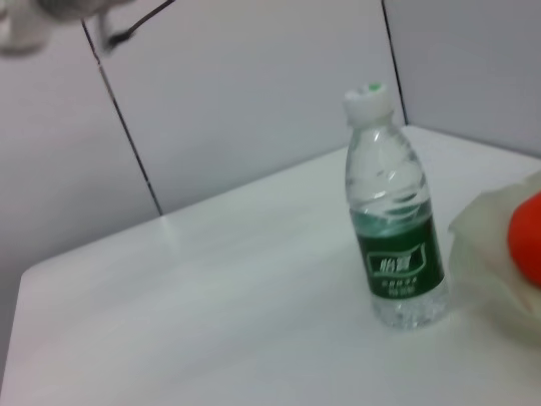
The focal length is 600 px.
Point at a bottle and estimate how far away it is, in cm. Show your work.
Position in the image: (386, 182)
Edge pixels: (365, 86), (415, 327)
Size in the image = sqrt((415 - 365)^2 + (327 - 86)^2) = 246 px
Real size ≈ 18.1 cm
Distance = focal length * real size / size in the image = 600 * 18.1 / 246 = 44.1 cm
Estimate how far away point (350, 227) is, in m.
0.67
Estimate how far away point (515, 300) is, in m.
0.38
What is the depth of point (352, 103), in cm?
40.5
